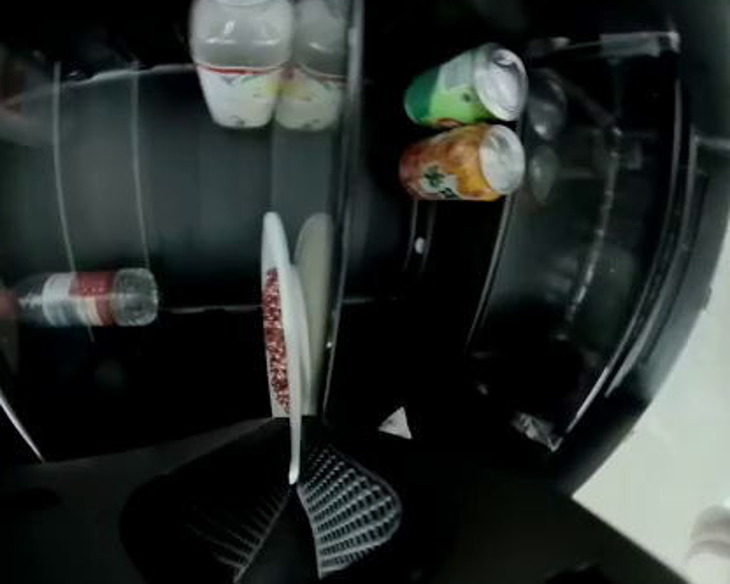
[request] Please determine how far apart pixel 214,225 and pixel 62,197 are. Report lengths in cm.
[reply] approx 18.9 cm
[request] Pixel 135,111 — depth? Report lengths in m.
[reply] I'd say 0.170 m.
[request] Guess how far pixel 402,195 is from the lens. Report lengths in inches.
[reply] Depth: 12.6 in.
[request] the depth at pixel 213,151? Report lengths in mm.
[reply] Estimated at 218 mm.
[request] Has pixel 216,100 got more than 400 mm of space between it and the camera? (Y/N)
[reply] N.
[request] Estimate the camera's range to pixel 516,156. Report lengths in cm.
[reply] 19.8 cm or so.
